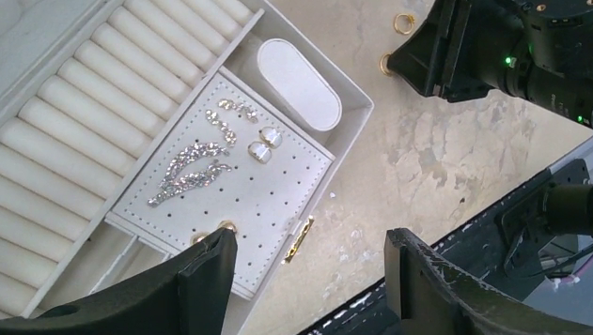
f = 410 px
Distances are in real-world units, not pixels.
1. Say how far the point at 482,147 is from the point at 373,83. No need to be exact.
Approx. 17 cm
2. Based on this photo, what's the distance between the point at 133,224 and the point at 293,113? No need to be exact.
Approx. 12 cm
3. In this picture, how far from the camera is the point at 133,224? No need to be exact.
Approx. 23 cm
